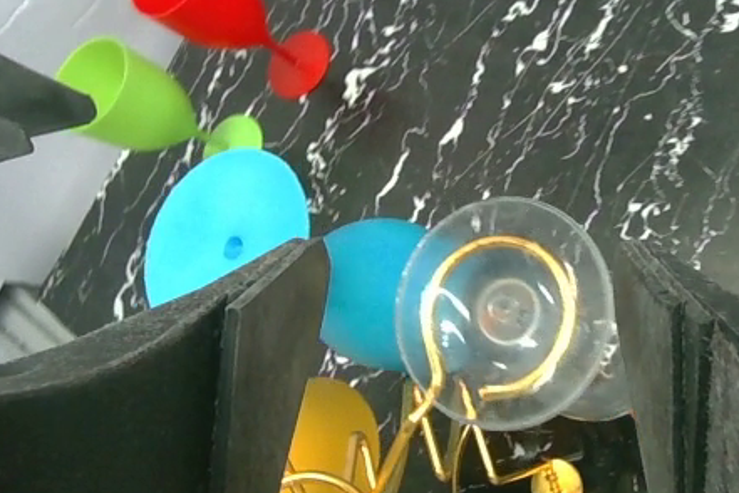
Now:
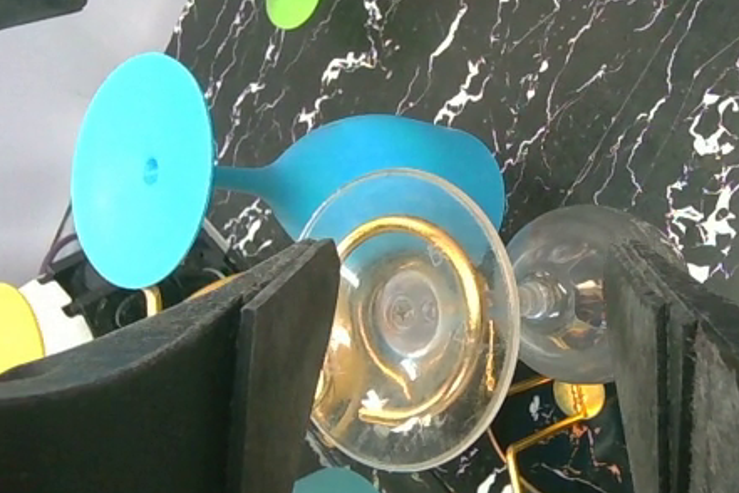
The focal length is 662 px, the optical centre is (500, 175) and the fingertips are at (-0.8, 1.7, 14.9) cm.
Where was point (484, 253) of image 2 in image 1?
[570, 250]
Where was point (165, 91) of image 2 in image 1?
[248, 178]
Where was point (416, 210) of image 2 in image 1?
[509, 227]
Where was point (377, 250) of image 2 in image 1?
[476, 265]
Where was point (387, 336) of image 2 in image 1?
[488, 331]
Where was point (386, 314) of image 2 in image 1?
[485, 314]
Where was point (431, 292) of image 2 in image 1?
[526, 291]
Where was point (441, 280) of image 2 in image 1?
[533, 281]
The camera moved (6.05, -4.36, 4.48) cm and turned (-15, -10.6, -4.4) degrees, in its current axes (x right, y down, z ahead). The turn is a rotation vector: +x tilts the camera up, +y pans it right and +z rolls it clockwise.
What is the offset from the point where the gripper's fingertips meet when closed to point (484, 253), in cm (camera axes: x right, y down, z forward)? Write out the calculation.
In image 1: (570, 250)
Lens distortion: small
With the camera's turn undone = (570, 250) rotated by (15, 10.6, 4.4) degrees = (699, 85)
Parallax in x = 699 - 484 = 215 px
Pixels from centre = 699 - 500 = 199 px
Depth = (focal length * move right - pixels from centre * move ahead) / parallax = (662 * 6.05 - 199 * 4.48) / 215 = (4005.1 - 891.52) / 215 = 3113.58 / 215 = 14.5 cm
Right of the camera = (x - centre x) * depth / focal length = (484 - 500) * 14.5 / 662 = -0.4 cm
Down from the camera = (y - centre y) * depth / focal length = (253 - 175) * 14.5 / 662 = 1.7 cm
From the fingertips = (right, down, depth) - fingertips = (-0.4, 1.7, 14.5) - (-0.8, 1.7, 14.9) = (0.4, 0.0, -0.4) cm
Would the fingertips close on that exact spot? yes
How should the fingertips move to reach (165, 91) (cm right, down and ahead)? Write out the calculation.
In image 1: (248, 178)
Lens distortion: small
With the camera's turn undone = (248, 178) rotated by (15, 10.6, 4.4) degrees = (382, -10)
Parallax in x = 382 - 165 = 217 px
Pixels from centre = 382 - 500 = -118 px
Depth = (focal length * move right - pixels from centre * move ahead) / parallax = (662 * 6.05 - (-118) * 4.48) / 217 = (4005.1 - (-528.64)) / 217 = 4533.74 / 217 = 20.9 cm
Right of the camera = (x - centre x) * depth / focal length = (165 - 500) * 20.9 / 662 = -10.6 cm
Down from the camera = (y - centre y) * depth / focal length = (91 - 175) * 20.9 / 662 = -2.7 cm
From the fingertips = (right, down, depth) - fingertips = (-10.6, -2.7, 20.9) - (-0.8, 1.7, 14.9) = (-9.8, -4.4, 6.0) cm
Would the fingertips close on that exact spot? no
